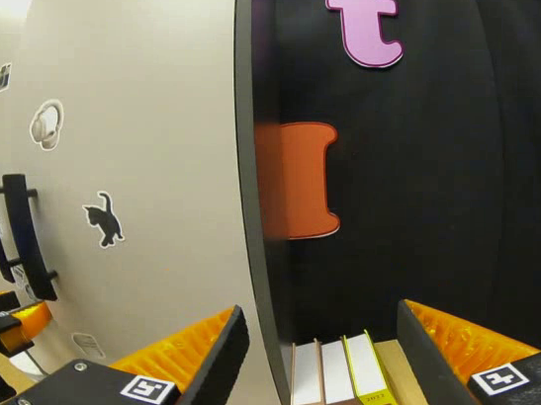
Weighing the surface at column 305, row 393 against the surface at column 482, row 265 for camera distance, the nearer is the surface at column 305, row 393.
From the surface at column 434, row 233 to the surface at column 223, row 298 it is 666 mm.
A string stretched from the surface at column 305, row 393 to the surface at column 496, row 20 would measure 1168 mm.
